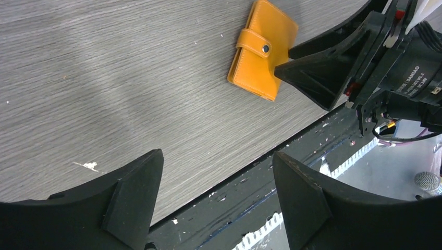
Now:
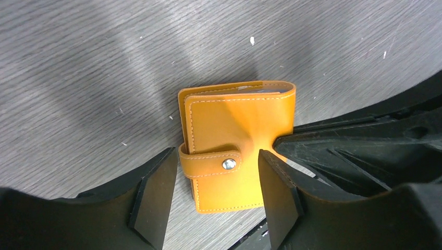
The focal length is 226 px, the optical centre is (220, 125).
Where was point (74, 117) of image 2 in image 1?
[175, 16]
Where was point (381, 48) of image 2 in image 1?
hidden
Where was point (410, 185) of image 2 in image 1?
on the gripper
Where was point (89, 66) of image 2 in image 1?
out of view
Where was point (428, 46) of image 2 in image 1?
hidden
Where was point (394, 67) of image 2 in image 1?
hidden
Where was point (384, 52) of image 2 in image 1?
hidden
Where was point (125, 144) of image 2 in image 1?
[195, 43]
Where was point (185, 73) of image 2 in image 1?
[232, 11]
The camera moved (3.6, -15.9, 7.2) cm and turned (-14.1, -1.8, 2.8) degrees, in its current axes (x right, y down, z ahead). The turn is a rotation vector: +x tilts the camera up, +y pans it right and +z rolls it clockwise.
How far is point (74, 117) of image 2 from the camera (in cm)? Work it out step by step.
In image 1: (175, 16)
Lens distortion: small
Corrected for the turn = (175, 16) rotated by (14.1, 1.8, -2.8) degrees = (168, -60)
Parallax in y = -60 - 117 = -177 px
Pixels from centre = -60 - 125 = -185 px
Depth = (focal length × move down - pixels from centre × move ahead) / parallax = (226 × (-15.9) - (-185) × 7.2) / (-177) = (-3593.4 - (-1332)) / (-177) = -2261.4 / (-177) = 12.8 cm
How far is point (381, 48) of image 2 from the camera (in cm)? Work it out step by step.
In image 1: hidden, so can't triangulate
Depth ≈ 24.4 cm
